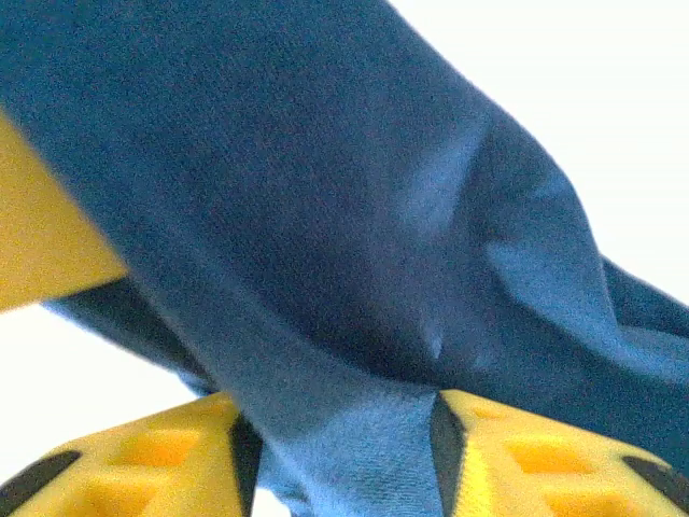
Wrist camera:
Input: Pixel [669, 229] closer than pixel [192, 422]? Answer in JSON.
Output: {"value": false}
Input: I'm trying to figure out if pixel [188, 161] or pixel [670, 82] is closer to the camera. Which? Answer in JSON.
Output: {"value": "pixel [188, 161]"}
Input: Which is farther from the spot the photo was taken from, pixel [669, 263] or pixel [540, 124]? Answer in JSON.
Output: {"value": "pixel [540, 124]"}
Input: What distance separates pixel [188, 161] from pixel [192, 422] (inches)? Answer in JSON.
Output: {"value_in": 1.8}
